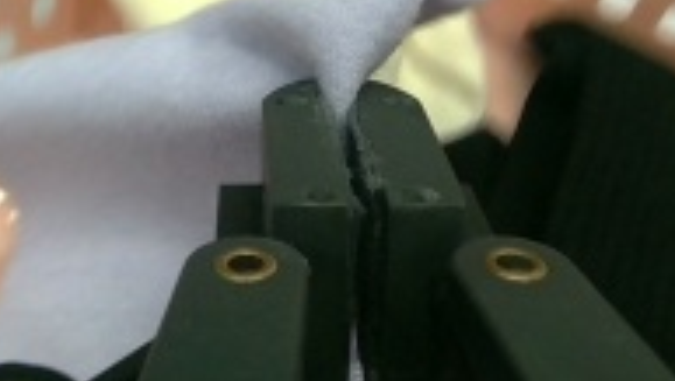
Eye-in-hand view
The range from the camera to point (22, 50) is 168 mm.
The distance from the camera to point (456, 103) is 189 mm.
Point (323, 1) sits 115 mm from the camera.
